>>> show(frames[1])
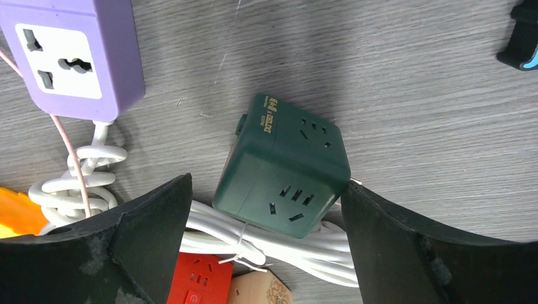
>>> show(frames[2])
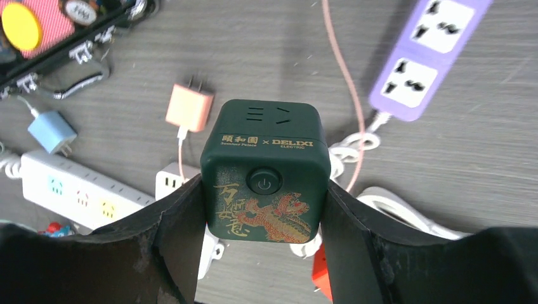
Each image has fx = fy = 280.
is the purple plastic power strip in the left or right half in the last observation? Right
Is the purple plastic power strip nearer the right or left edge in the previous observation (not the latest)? Left
